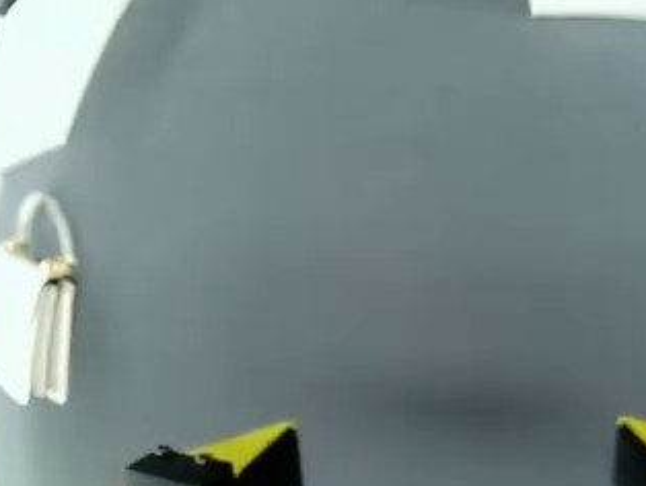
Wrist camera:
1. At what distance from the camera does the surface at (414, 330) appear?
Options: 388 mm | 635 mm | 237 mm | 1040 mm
237 mm
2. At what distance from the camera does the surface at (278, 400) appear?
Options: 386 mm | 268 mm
268 mm
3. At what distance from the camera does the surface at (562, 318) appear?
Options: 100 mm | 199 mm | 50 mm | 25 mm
199 mm
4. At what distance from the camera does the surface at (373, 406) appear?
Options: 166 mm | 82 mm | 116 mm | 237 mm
237 mm
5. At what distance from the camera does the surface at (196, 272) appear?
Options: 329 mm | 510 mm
329 mm
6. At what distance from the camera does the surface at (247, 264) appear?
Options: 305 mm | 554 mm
305 mm
